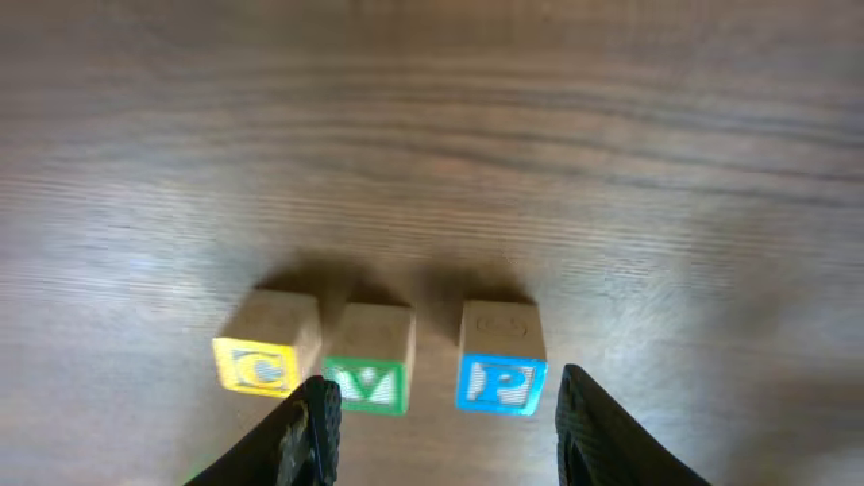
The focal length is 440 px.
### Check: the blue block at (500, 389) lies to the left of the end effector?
no

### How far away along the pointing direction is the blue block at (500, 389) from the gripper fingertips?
4.8 cm

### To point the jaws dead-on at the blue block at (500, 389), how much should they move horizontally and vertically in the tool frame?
right 2.5 cm / down 4.5 cm

